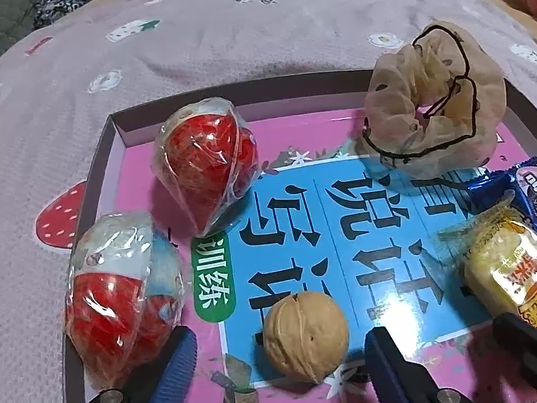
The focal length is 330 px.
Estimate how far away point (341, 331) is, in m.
0.113
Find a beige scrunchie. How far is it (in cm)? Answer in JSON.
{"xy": [435, 117], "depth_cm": 16.8}
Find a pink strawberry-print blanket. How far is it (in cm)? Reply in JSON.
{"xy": [236, 21], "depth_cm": 30.1}
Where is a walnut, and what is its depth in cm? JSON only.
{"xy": [306, 336], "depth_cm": 11.1}
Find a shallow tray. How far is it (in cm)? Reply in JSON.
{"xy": [106, 165], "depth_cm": 17.3}
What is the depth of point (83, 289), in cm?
10.1
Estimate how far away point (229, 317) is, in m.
0.145
